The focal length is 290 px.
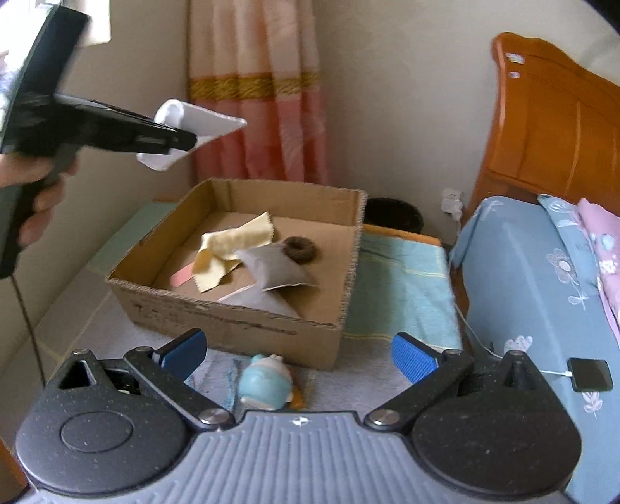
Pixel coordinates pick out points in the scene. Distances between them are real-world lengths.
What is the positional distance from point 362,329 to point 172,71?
2.306 feet

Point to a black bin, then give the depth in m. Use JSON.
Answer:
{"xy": [391, 215], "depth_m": 1.135}

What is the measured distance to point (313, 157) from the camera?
0.835 metres

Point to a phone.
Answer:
[591,374]

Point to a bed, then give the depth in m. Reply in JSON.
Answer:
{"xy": [535, 295], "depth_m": 0.504}

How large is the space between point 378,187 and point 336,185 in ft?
0.574

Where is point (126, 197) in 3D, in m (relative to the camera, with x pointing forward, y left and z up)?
(0.510, 0.360, 0.142)

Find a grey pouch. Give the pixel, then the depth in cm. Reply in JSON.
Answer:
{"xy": [276, 270], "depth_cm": 31.4}

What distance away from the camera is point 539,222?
70.8cm

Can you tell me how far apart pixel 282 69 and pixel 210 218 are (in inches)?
17.01

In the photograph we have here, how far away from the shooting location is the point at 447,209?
42.78 inches

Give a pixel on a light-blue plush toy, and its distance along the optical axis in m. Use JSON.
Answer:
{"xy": [265, 384], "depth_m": 0.224}

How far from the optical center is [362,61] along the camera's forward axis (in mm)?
815

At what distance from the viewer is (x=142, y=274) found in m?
0.323

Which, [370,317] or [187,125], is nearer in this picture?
[187,125]

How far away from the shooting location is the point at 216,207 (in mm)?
472

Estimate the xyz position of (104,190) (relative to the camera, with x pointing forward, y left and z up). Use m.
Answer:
(0.441, 0.370, 0.142)

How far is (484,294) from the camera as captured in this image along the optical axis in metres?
0.748

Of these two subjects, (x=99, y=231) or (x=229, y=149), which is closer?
(x=99, y=231)

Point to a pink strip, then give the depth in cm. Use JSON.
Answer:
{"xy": [181, 276], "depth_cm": 35.2}

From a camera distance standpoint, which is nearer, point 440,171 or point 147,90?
point 147,90

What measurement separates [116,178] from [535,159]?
47.90 inches

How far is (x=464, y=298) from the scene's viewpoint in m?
0.896
